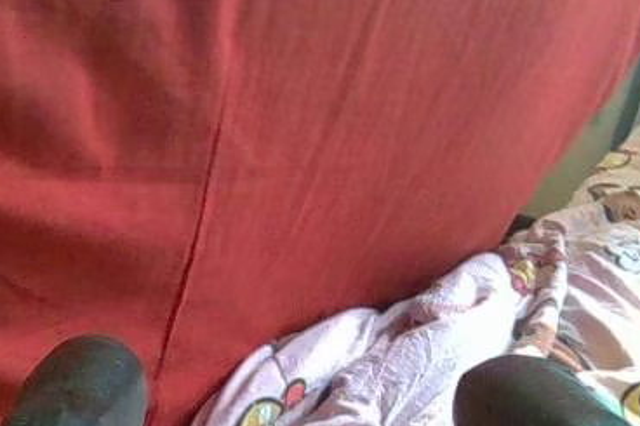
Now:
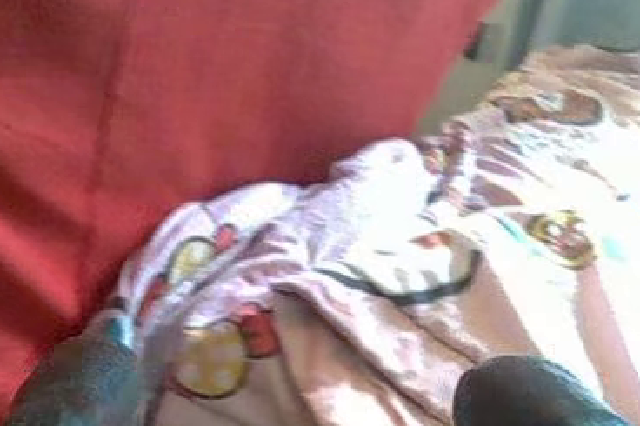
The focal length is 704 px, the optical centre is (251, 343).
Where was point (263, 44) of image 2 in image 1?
[342, 210]
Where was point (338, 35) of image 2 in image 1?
[423, 184]
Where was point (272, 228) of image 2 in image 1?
[343, 384]
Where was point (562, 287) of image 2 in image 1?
out of view
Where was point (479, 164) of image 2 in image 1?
[572, 280]
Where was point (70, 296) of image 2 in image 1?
out of view
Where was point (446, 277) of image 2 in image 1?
out of view
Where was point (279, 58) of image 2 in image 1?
[359, 216]
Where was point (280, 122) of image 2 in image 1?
[359, 263]
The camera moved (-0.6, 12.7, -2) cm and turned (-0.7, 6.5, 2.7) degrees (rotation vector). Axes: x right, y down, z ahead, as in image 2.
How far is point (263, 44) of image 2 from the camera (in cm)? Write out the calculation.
Match in image 1: (342, 210)
Lens distortion: small
With the camera's turn undone = (342, 210) rotated by (0.7, -6.5, -2.7) degrees = (255, 200)
Disparity in y = 200 − 44 = 156 px
Pixels from centre = 200 − 343 = -143 px
Depth = (focal length × move down − pixels from centre × move ahead) ÷ disparity = (704 × 12.7 − (-143) × (-2)) ÷ 156 = (8940.8 − 286) ÷ 156 = 8654.8 ÷ 156 = 55.5 cm
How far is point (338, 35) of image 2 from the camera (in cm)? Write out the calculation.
Match in image 1: (423, 184)
Lens distortion: small
With the camera's turn undone = (423, 184) rotated by (0.7, -6.5, -2.7) degrees = (333, 172)
Disparity in y = 172 − 35 = 137 px
Pixels from centre = 172 − 343 = -171 px
Depth = (focal length × move down − pixels from centre × move ahead) ÷ disparity = (704 × 12.7 − (-171) × (-2)) ÷ 137 = (8940.8 − 342) ÷ 137 = 8598.8 ÷ 137 = 62.8 cm
